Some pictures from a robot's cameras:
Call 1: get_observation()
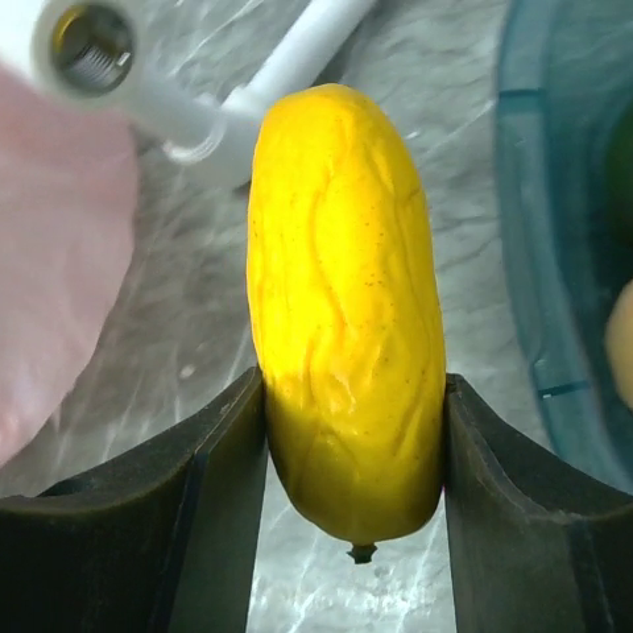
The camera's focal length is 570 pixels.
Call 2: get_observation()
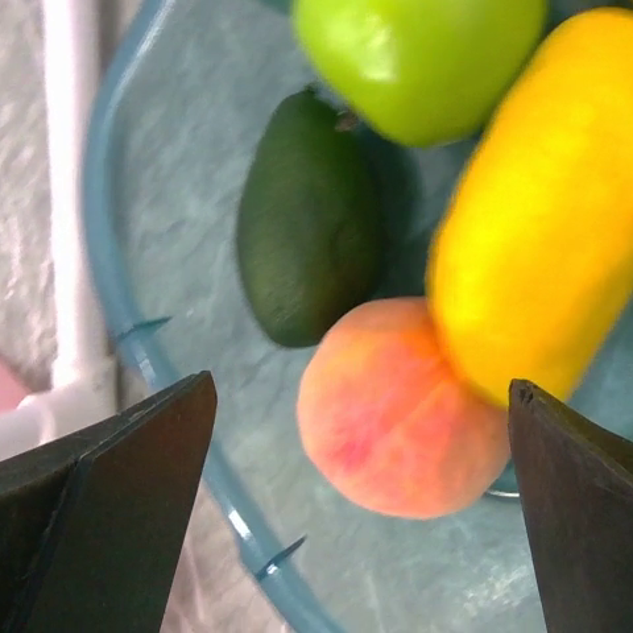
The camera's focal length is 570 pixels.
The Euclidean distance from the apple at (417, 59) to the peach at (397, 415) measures 0.106 m.
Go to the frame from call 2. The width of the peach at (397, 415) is 0.058 m.
